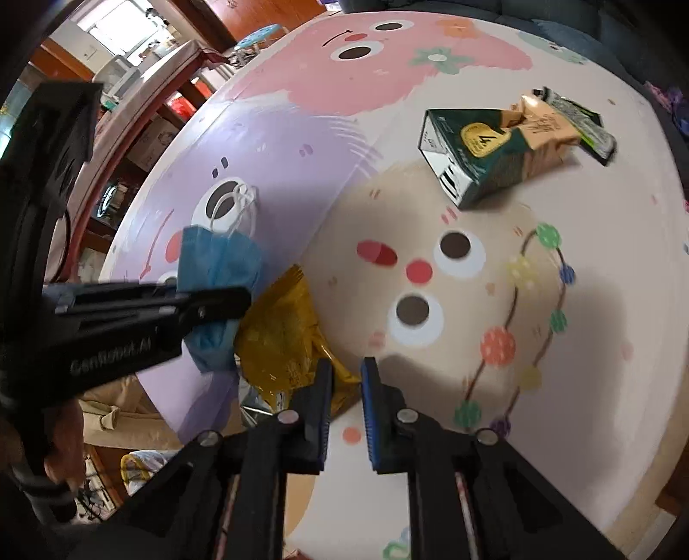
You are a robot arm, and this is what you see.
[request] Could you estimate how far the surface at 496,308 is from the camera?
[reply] Roughly 123mm.
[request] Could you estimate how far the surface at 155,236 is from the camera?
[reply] Roughly 232mm.
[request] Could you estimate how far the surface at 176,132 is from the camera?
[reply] Roughly 1160mm.
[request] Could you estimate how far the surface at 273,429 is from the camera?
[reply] Roughly 70mm.
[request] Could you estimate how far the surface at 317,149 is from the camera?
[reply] Roughly 184mm.
